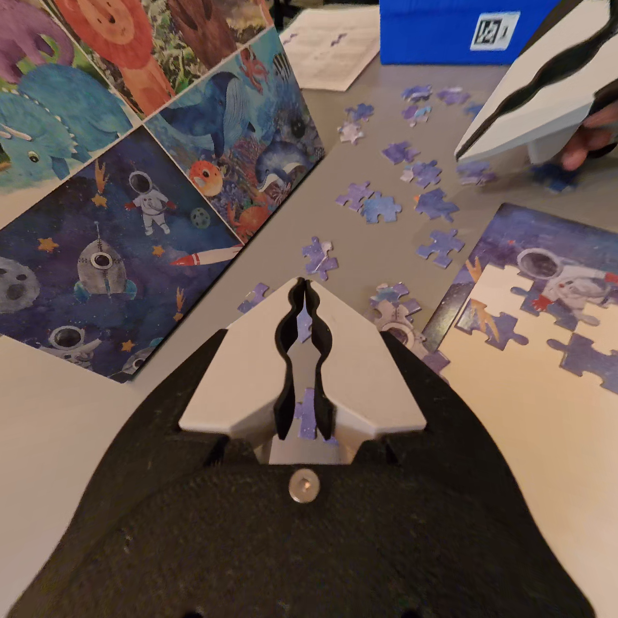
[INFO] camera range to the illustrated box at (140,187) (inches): 7.1
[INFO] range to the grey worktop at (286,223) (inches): 10.1
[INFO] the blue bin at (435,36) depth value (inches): 12.9
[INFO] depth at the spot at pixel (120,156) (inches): 6.7
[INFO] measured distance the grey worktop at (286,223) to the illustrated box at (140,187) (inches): 4.8
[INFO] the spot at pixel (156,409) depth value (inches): 2.7
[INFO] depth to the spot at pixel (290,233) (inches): 9.8
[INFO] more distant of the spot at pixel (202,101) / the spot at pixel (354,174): spot at pixel (354,174)
